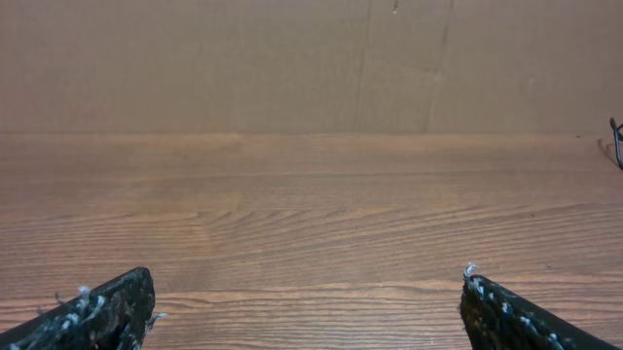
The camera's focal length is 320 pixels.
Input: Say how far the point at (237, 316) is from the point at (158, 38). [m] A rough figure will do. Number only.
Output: 0.47
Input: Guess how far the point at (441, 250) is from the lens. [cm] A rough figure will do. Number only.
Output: 35
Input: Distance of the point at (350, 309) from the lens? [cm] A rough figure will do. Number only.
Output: 28
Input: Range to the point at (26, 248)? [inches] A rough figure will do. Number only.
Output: 13
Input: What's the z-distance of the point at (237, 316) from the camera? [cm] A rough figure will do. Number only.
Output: 27
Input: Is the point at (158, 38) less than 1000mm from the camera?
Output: Yes.
